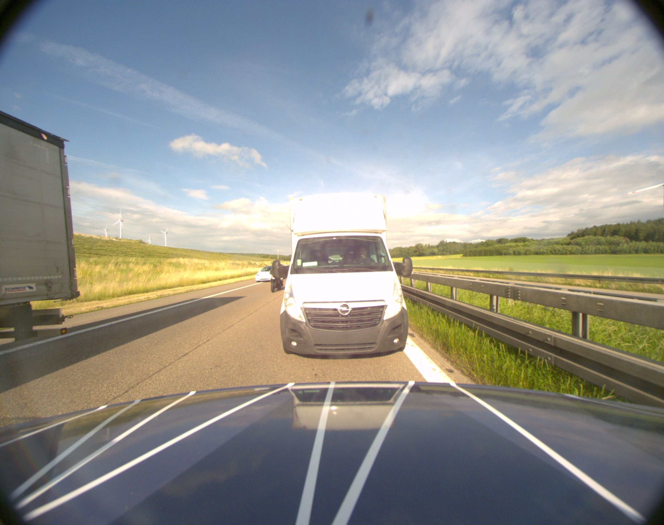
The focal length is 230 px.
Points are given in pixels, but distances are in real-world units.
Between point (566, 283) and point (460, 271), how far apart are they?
13916 mm

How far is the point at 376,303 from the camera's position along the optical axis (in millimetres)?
3353

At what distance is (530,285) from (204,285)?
25532 millimetres

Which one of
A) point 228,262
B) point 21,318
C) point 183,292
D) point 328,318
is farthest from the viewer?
point 228,262

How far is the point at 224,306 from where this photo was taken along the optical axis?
30.8 ft

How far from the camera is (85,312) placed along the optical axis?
9050 mm

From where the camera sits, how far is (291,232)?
5.57 metres

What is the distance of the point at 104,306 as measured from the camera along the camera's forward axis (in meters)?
10.8

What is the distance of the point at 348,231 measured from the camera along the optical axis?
4539mm

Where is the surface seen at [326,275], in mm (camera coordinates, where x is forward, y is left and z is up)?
(3729, 111, -168)

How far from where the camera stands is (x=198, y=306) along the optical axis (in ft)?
31.7

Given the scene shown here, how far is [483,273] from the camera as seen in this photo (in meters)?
25.4

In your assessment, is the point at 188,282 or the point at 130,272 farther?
the point at 130,272

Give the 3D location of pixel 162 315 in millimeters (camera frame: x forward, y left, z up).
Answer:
(8153, 5963, -1774)

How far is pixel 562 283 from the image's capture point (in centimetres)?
1635

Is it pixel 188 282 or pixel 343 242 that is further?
pixel 188 282

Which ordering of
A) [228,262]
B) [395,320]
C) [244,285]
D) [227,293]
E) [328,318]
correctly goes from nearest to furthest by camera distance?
[328,318] → [395,320] → [227,293] → [244,285] → [228,262]

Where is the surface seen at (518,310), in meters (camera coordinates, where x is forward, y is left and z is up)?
(3.01, -2.38, -0.59)

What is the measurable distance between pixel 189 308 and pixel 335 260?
7.32m

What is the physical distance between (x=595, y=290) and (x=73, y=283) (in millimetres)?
22502

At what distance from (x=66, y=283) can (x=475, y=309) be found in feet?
26.8

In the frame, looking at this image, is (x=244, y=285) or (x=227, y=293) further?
(x=244, y=285)

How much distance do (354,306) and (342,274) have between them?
0.66 meters
